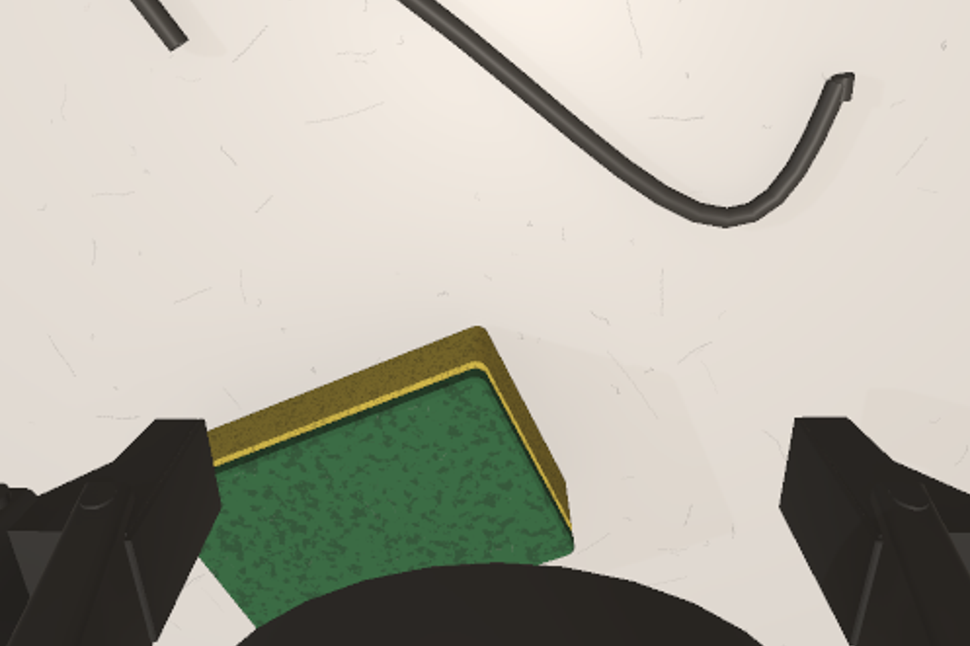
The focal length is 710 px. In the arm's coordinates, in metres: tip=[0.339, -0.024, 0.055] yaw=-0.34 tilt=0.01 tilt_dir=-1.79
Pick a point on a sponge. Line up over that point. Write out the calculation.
Sponge: at (385, 479)
Where the gripper would land: (494, 260)
Gap right in the picture ≈ -0.030 m
Gap up in the picture ≈ -0.051 m
Picture right, in the arm's axes = (cos(yaw), sin(yaw)) = (cos(-0.34), sin(-0.34)) = (0.943, -0.333)
Picture up, in the arm's axes = (-sin(yaw), cos(yaw)) = (0.333, 0.943)
Move = gap right * picture right + gap up * picture up = -0.030 * (0.943, -0.333) + (-0.051) * (0.333, 0.943) = (-0.045, -0.038) m
Goal = tip + move = (0.339, -0.024) + (-0.045, -0.038) = (0.294, -0.062) m
Distance to move = sqrt((-0.045)^2 + (-0.038)^2) = 0.059 m
Already lined up (within 0.02 m)? 0.059 >= 0.02, so no
